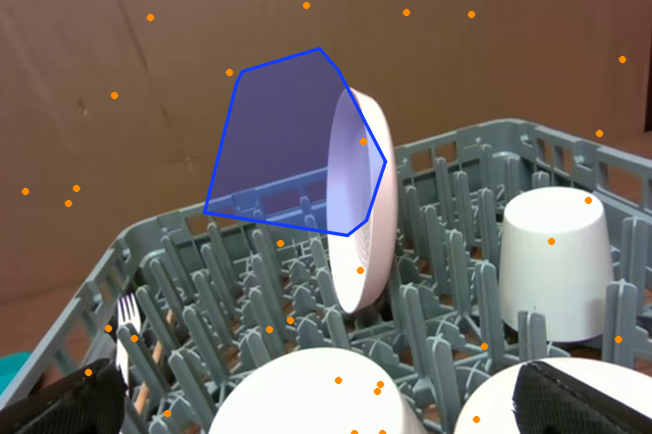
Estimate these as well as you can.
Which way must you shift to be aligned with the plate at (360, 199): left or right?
Right.
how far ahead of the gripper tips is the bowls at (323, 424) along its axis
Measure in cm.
5.8 cm.
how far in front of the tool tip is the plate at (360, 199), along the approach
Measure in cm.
29.3 cm.
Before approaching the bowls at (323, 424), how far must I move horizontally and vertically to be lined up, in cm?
Right by 0.2 cm, then down by 8.1 cm.
